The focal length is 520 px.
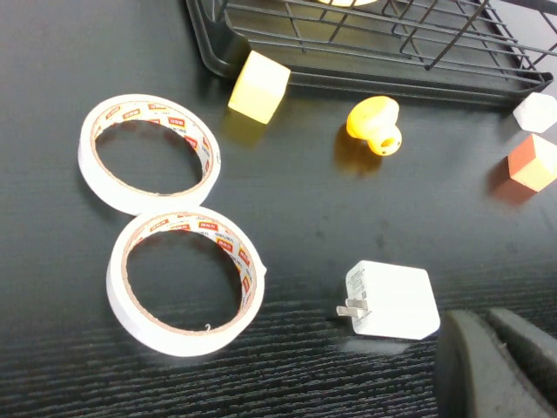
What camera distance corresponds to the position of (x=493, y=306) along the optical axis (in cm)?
44.5

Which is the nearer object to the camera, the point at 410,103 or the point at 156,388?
the point at 156,388

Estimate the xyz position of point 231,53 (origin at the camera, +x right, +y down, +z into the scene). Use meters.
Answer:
(-0.038, -0.140, 0.455)

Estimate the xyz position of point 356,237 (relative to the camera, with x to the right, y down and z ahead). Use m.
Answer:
(0.066, 0.017, 0.427)

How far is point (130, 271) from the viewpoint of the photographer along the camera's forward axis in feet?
1.094

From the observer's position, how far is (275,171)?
43.3cm

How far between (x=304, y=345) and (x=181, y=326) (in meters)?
0.084

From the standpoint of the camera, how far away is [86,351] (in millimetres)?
297

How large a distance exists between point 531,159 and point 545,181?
0.098 feet

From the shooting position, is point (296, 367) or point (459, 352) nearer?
point (459, 352)

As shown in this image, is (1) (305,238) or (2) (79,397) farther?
(1) (305,238)

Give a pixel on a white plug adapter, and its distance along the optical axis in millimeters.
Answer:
[392,300], 362 millimeters

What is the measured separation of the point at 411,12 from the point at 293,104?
11.59 inches

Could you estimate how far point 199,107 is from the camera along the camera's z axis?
43.9 cm

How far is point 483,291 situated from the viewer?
450mm

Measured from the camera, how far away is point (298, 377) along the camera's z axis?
0.338 metres

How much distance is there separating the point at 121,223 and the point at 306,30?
308 millimetres

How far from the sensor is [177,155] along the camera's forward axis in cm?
39.9
